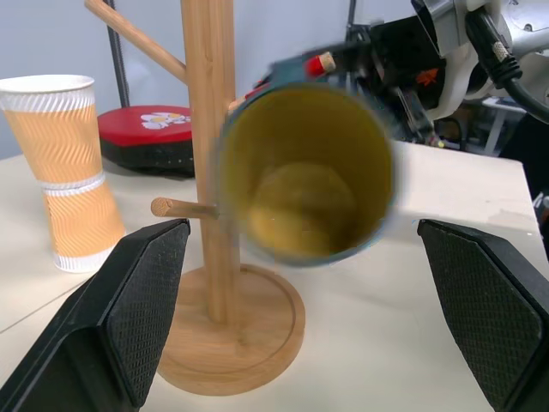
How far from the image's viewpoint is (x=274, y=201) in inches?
7.51

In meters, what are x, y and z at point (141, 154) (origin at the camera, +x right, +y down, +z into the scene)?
(-0.194, -0.076, 0.491)

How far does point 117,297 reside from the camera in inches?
2.42

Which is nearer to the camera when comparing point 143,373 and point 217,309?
point 143,373

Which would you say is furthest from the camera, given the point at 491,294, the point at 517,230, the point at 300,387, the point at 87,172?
the point at 517,230

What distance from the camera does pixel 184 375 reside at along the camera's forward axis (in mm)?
229

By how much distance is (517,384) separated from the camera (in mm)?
61

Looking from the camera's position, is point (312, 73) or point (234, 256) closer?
point (312, 73)

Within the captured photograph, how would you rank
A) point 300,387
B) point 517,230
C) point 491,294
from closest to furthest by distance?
point 491,294
point 300,387
point 517,230

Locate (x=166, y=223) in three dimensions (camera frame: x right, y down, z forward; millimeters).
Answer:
(-30, 5, 94)

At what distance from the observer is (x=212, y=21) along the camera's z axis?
6.65 inches

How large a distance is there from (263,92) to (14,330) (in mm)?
277

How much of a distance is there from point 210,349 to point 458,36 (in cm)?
25.2

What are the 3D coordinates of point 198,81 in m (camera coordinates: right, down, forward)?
(-0.041, -0.068, 0.182)

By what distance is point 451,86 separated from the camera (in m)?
0.21

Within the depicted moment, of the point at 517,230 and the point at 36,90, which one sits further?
the point at 517,230

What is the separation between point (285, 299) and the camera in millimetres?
288

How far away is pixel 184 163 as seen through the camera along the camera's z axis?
1.608 feet

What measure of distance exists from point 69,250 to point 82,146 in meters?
0.10

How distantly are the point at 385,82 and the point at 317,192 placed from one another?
0.307 feet

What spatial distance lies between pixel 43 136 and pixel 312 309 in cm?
26.3

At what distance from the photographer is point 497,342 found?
6.6cm

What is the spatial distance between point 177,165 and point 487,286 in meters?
0.47
